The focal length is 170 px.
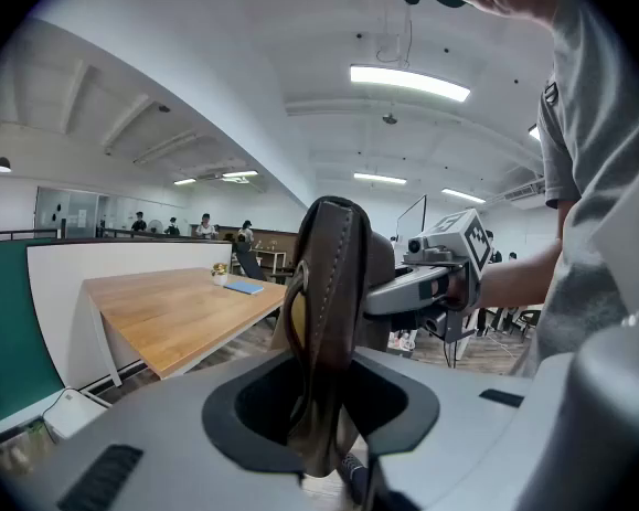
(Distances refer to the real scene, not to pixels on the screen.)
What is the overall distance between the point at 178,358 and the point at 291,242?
5.258 metres

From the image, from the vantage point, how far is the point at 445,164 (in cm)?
321.4

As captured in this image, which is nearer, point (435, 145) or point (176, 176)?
point (435, 145)

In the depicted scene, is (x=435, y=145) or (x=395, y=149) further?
(x=395, y=149)

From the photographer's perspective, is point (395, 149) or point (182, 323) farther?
point (395, 149)

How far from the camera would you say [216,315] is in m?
0.590

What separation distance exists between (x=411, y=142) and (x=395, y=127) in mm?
563

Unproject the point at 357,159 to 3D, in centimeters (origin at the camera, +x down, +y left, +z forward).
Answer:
(-247.7, -96.8, 392.4)

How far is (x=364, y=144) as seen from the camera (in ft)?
10.934

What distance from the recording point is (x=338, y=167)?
4352 mm

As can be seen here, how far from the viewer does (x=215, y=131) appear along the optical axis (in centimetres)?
138.6

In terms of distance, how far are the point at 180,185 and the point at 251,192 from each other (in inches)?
138.40

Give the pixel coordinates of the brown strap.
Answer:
[327,311]

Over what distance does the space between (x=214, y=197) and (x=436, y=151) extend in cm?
742.6

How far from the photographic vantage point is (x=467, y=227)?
0.528ft

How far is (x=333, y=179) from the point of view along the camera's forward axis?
16.577 ft

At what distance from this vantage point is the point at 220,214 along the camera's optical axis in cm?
584.2

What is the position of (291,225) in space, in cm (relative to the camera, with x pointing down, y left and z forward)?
(-100.2, 91.9, 547.1)
